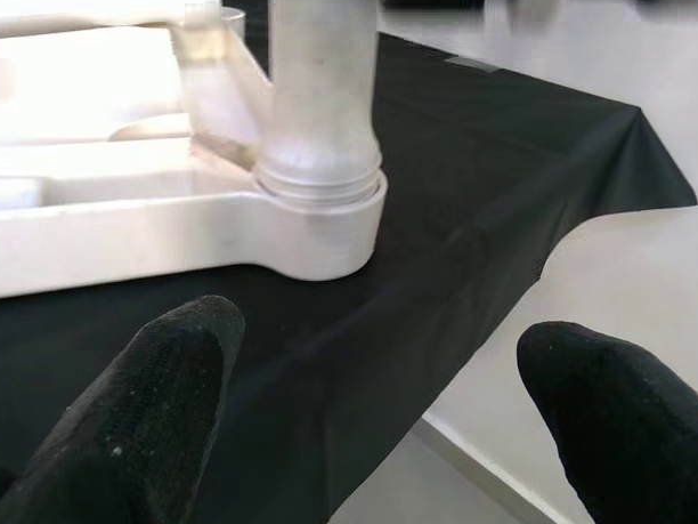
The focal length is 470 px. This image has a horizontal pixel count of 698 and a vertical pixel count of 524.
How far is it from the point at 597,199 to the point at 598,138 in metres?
0.07

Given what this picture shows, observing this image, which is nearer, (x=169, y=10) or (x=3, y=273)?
(x=3, y=273)

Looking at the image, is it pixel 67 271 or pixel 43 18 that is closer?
pixel 67 271

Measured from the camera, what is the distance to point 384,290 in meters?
0.24

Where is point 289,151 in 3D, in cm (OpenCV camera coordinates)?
(-2.7, -5.0, 20.9)

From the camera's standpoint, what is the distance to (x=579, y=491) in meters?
0.08

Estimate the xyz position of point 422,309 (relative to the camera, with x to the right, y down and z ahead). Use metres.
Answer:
(0.042, 0.027, 0.264)

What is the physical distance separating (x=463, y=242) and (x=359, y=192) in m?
0.09

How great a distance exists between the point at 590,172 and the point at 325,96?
0.966 feet

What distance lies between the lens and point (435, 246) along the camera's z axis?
269mm

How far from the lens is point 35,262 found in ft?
0.66

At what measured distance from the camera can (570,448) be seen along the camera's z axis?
0.269 feet

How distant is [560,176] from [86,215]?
324 millimetres

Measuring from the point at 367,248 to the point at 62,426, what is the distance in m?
0.19

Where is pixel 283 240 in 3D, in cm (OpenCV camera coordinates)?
(-3.1, -1.0, 22.5)

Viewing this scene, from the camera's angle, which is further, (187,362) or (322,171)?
(322,171)

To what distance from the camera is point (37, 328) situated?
0.639 feet

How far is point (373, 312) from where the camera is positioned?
23.2 cm

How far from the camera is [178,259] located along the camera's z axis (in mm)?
223

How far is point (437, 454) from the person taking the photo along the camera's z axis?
2.850 feet

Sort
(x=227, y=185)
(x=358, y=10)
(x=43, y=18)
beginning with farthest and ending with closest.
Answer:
(x=43, y=18)
(x=227, y=185)
(x=358, y=10)

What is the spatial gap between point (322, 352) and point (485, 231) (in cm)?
14.3

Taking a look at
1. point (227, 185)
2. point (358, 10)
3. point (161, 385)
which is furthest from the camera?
point (227, 185)
